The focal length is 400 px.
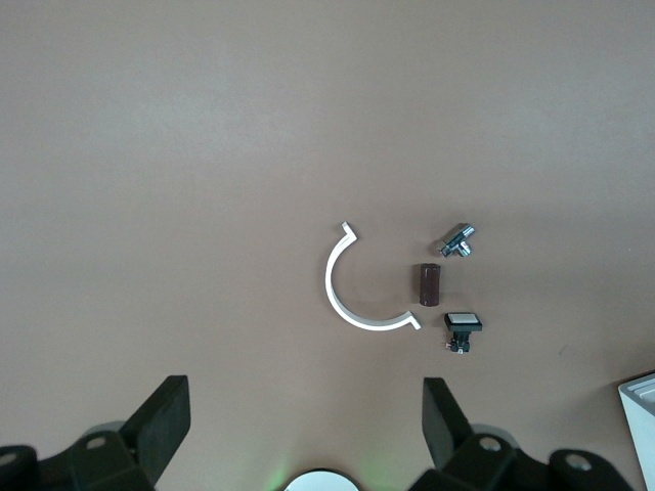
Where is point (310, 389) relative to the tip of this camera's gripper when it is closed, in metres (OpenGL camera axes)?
(-0.024, -0.172, -0.502)

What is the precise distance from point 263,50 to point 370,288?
0.381m

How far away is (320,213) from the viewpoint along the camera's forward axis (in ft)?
1.967

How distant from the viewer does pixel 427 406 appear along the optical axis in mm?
144

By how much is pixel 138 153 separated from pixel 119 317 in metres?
0.267

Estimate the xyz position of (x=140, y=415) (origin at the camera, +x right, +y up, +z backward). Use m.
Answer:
(-0.058, -0.051, -0.120)

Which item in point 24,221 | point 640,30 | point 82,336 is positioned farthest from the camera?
point 82,336

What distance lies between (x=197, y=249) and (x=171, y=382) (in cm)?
49.4

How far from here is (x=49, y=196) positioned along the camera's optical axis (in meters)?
0.603

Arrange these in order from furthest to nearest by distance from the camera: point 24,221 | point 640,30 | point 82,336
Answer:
point 82,336, point 24,221, point 640,30

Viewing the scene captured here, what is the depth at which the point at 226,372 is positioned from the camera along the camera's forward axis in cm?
66.3

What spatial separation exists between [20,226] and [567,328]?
880mm

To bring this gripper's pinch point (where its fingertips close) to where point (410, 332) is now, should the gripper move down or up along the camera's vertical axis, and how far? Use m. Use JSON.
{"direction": "down", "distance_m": 0.072}

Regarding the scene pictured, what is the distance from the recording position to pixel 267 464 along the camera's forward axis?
0.702 m

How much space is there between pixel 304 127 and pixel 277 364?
0.380 metres

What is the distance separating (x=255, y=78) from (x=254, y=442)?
59.6 centimetres

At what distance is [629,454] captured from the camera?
26.84 inches

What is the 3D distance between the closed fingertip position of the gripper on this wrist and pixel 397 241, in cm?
46.3

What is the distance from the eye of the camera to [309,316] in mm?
637

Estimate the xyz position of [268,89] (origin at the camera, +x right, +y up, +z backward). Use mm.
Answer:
(-88, 228, -561)

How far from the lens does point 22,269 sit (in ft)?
2.064

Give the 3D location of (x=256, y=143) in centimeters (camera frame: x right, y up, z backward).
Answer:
(-10.9, 15.5, -57.8)

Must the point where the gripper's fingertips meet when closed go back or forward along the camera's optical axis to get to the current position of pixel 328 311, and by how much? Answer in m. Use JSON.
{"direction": "forward", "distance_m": 0.470}

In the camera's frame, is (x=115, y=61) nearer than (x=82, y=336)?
Yes

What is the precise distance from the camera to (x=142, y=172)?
23.27 inches

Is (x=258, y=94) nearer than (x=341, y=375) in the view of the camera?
Yes

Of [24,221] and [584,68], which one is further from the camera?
[24,221]
